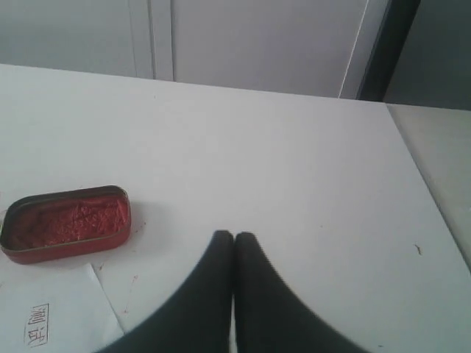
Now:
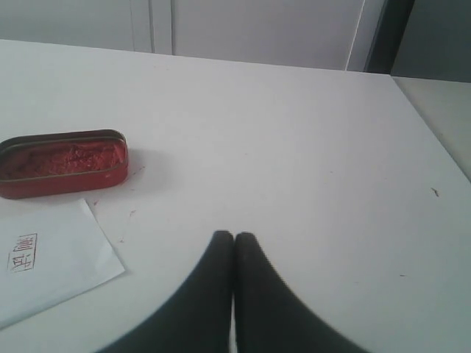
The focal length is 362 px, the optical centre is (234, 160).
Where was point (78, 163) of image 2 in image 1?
[84, 222]
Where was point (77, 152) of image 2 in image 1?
[83, 209]
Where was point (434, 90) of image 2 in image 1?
[427, 123]
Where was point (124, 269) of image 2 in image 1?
hidden
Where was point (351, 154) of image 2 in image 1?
[342, 204]
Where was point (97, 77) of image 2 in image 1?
[98, 112]
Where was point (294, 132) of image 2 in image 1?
[289, 177]
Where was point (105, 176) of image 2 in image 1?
[109, 241]
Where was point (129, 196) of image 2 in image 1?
[132, 258]
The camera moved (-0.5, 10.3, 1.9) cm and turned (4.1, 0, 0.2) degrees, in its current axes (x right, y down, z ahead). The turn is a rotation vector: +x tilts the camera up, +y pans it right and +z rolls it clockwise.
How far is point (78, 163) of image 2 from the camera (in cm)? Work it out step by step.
Same point in image 1: (84, 222)
Lens distortion: small
Corrected for the turn = (84, 222) rotated by (-4.1, 0, -0.2) degrees = (82, 250)
Disparity in y = 250 - 163 = 87 px
Pixels from centre = 250 - 160 = 90 px
Depth = (focal length * move down - pixels from centre * move ahead) / disparity = (362 * 10.3 - 90 * 1.9) / 87 = (3728.6 - 171) / 87 = 3557.6 / 87 = 40.9 cm
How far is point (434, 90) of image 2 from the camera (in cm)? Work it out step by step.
Same point in image 1: (427, 123)
Lens distortion: small
Corrected for the turn = (427, 123) rotated by (-4.1, 0, -0.2) degrees = (426, 148)
Disparity in y = 148 - 90 = 58 px
Pixels from centre = 148 - 160 = -12 px
Depth = (focal length * move down - pixels from centre * move ahead) / disparity = (362 * 10.3 - (-12) * 1.9) / 58 = (3728.6 - (-22.8)) / 58 = 3751.4 / 58 = 64.7 cm
